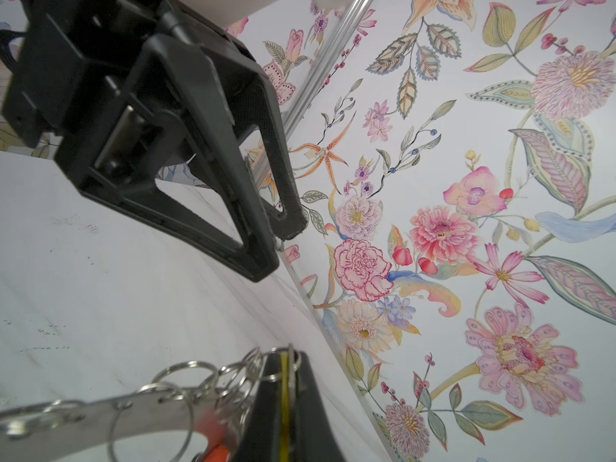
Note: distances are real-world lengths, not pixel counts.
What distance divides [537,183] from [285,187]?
51.0 centimetres

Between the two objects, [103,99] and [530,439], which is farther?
[530,439]

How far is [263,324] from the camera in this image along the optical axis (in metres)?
0.546

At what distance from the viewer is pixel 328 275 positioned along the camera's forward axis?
708 mm

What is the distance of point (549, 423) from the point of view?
0.451m

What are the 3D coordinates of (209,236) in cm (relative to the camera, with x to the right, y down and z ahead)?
(-4.1, 0.2, 10.3)

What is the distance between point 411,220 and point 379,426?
42.5cm

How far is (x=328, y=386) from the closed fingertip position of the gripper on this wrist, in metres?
0.523

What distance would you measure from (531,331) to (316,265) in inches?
17.34

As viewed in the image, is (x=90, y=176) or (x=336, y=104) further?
(x=336, y=104)

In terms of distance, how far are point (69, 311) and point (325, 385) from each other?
46.5 cm

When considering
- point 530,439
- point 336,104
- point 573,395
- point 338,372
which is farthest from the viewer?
point 336,104

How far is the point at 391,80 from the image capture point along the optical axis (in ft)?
2.034

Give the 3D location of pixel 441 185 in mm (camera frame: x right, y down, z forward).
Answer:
(269, -89, 551)

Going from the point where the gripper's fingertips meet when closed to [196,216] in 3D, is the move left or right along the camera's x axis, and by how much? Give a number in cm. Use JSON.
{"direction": "left", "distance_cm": 3.8}

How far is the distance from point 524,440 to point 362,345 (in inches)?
11.34

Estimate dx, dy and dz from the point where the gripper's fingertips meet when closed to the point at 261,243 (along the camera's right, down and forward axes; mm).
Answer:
(-9, -42, 5)

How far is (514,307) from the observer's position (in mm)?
479

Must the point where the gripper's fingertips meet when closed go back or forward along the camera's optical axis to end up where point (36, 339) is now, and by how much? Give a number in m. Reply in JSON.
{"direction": "forward", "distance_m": 0.204}

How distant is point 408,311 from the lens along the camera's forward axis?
58.6 cm

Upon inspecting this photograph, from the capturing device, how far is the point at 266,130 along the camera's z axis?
135 millimetres

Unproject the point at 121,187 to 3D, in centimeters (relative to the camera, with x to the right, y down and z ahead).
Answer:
(-7.3, -1.6, 9.3)

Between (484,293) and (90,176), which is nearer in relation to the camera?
(90,176)

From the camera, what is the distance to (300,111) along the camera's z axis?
0.777m

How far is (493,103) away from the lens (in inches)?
19.70

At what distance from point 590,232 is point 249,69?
0.546 m

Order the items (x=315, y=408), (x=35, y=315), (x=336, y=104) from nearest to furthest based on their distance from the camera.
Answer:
(x=315, y=408) < (x=35, y=315) < (x=336, y=104)
